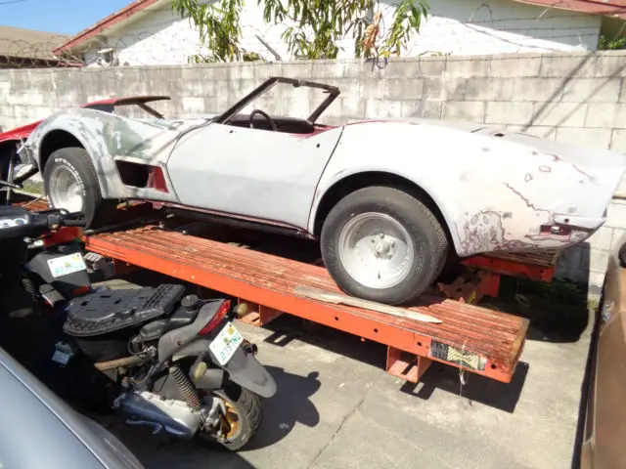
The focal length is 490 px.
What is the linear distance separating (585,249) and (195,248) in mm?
3535

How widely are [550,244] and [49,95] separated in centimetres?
860

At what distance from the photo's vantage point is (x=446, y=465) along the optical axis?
2.42 metres

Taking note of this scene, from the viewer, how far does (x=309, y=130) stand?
4.40m

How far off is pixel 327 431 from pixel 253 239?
8.01 ft

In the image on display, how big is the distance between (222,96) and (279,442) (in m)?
4.91

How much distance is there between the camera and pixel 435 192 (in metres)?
2.67

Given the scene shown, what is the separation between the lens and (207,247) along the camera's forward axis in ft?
13.4

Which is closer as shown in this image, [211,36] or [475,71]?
[475,71]

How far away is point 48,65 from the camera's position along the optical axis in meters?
15.0

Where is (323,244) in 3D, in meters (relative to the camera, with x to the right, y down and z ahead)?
(0.07, 0.07, 3.10)

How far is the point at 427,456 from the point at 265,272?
1.66 meters

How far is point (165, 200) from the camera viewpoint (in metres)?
3.95

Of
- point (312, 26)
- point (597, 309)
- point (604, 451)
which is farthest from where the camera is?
point (312, 26)

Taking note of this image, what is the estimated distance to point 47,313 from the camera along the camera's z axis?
2.61 metres

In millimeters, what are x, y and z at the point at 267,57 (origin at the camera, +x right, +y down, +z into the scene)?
(-885, -3456, 9469)

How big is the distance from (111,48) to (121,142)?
32.5 ft

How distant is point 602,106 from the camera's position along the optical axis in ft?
13.7

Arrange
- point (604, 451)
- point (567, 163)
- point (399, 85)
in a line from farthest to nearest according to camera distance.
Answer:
point (399, 85) → point (567, 163) → point (604, 451)

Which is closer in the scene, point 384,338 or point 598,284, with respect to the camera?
point 384,338

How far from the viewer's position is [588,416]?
2.14 meters

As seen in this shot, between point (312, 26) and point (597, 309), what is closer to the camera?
point (597, 309)

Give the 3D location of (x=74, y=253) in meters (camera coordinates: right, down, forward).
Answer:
(-1.42, 0.11, 2.91)
